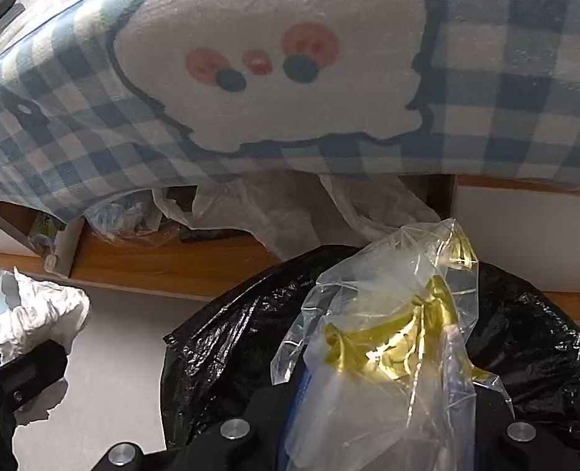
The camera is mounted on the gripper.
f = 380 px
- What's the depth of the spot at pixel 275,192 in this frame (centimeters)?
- 30.0 centimeters
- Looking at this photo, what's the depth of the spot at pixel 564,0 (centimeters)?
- 6.1 centimeters
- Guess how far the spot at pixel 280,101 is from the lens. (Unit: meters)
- 0.120 meters
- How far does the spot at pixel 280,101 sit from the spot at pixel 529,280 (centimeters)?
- 25.4 centimeters
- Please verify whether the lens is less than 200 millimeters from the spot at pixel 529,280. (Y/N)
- N
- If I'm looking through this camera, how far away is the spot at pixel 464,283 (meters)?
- 0.104 meters
